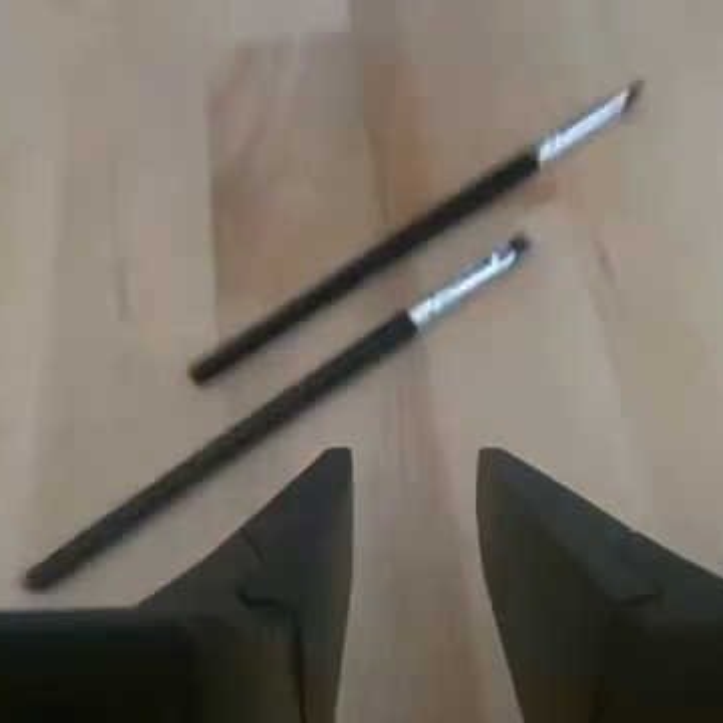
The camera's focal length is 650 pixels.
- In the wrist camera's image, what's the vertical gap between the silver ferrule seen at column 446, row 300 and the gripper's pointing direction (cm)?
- Up: 1.5 cm
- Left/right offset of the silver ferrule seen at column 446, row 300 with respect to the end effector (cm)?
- Right: 1.1 cm
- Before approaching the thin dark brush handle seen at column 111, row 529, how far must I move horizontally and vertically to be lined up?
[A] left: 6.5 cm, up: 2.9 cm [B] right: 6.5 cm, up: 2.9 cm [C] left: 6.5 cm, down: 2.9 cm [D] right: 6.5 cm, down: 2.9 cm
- C
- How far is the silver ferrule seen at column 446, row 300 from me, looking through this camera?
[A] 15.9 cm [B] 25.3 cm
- A
